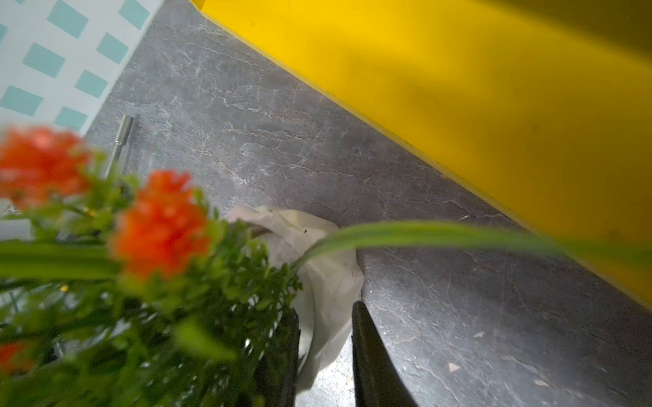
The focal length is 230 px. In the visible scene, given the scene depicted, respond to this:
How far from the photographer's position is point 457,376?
13.5 centimetres

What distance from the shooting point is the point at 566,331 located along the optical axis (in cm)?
12.3

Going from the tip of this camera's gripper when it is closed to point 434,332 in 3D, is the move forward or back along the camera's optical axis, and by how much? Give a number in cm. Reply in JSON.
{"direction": "forward", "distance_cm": 4.7}

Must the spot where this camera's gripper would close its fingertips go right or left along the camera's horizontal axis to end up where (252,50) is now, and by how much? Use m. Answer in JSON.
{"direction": "left", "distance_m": 0.068}

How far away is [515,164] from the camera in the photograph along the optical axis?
0.134 meters

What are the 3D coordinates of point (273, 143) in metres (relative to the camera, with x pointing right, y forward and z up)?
(-0.042, 0.202, 0.044)

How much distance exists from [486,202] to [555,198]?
0.102 ft

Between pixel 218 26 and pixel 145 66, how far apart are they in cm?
11.4

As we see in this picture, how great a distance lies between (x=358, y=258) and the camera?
16.4 centimetres

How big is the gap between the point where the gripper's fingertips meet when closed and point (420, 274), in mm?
85

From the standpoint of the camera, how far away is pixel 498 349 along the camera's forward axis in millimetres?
131

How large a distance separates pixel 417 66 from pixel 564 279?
0.150m

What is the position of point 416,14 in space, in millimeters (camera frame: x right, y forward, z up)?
(70, 167, 125)

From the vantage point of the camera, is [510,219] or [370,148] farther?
[370,148]

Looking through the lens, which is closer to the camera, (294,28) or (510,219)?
(510,219)

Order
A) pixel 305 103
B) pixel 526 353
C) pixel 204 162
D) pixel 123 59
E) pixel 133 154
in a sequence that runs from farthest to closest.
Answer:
pixel 123 59, pixel 133 154, pixel 204 162, pixel 305 103, pixel 526 353

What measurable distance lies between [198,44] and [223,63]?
4.9 centimetres

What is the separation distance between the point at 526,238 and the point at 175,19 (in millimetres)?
399

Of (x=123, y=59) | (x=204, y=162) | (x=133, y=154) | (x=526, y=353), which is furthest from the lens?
(x=123, y=59)

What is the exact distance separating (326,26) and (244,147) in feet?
0.396

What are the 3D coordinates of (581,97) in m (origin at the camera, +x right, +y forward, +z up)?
(0.147, 0.128, 0.052)

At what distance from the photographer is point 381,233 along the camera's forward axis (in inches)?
6.28

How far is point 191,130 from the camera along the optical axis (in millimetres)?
239

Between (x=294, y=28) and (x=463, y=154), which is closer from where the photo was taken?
(x=463, y=154)

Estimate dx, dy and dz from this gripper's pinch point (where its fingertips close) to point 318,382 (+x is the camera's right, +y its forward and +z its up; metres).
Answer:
(-0.002, 0.065, -0.070)

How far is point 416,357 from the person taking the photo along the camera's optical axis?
0.470 feet

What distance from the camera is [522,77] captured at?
0.139 m
